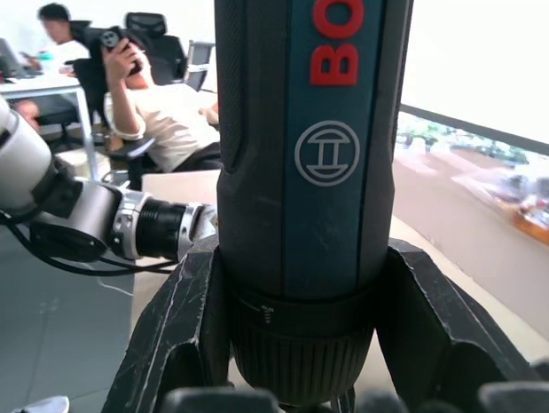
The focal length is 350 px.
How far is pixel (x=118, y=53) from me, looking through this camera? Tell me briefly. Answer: Pixel (x=118, y=53) appears at a camera distance of 47.8 inches.
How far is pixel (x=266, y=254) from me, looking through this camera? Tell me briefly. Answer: Pixel (x=266, y=254) appears at a camera distance of 2.7 inches.
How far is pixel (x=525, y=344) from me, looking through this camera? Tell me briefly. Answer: Pixel (x=525, y=344) appears at a camera distance of 13.2 inches.
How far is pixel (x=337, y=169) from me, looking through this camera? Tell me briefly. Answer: Pixel (x=337, y=169) appears at a camera distance of 2.4 inches.
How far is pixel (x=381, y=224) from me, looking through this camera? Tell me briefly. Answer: Pixel (x=381, y=224) appears at a camera distance of 2.7 inches.
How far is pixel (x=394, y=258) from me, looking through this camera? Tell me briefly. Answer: Pixel (x=394, y=258) appears at a camera distance of 3.1 inches.
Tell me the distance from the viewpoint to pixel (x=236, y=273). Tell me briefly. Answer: The depth of pixel (x=236, y=273) is 3.0 inches.
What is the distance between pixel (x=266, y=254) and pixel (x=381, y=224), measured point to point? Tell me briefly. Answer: From pixel (x=266, y=254) to pixel (x=381, y=224) it is 0.9 inches.
